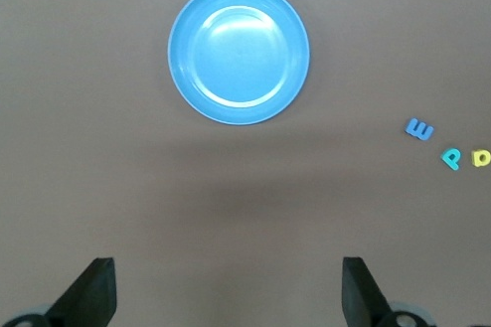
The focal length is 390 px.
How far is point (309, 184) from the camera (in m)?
0.589
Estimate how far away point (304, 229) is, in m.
0.600
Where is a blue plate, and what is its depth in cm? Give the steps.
Pixel: (239, 42)
Endpoints: (168, 53), (308, 53)
Apparent size = 308 - 168 = 140 px
True size ≈ 19.6 cm
Distance from the camera = focal length × true size / apparent size = 390 × 19.6 / 140 = 54.6 cm
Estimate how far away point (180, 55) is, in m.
0.545
